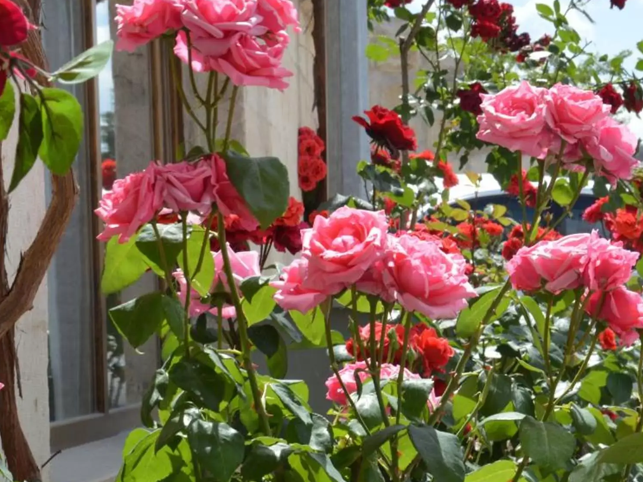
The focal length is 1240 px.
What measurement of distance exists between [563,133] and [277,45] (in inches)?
24.5

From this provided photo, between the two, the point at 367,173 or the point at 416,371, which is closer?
the point at 416,371

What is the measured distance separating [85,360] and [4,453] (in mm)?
1353

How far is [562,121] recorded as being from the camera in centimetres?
198

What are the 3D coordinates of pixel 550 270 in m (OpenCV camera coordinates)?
(0.32, 0.04, 1.71)

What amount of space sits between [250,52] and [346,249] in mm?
257

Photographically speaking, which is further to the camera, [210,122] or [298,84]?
[298,84]

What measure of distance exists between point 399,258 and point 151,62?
2972 mm

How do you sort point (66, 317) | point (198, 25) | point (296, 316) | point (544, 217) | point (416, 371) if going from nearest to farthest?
point (198, 25) < point (296, 316) < point (416, 371) < point (66, 317) < point (544, 217)

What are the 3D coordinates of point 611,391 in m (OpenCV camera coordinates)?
(0.59, 0.31, 2.47)

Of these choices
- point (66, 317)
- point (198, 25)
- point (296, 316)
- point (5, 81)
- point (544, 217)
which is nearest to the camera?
point (5, 81)

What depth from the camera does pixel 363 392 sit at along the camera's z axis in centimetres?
192

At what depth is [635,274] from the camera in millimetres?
2439

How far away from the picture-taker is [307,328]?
6.15ft

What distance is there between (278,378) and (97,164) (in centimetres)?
175

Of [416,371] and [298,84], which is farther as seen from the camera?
[298,84]

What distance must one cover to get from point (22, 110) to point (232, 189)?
554 mm

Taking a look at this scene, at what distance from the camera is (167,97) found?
4443 mm

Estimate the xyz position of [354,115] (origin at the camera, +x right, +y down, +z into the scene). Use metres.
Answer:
(0.11, -0.40, 3.99)

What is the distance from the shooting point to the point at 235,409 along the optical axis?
69.6 inches

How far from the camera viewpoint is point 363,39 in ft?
13.5

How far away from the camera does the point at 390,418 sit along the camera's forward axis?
75.5 inches

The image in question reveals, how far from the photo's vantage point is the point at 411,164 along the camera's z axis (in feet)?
13.8
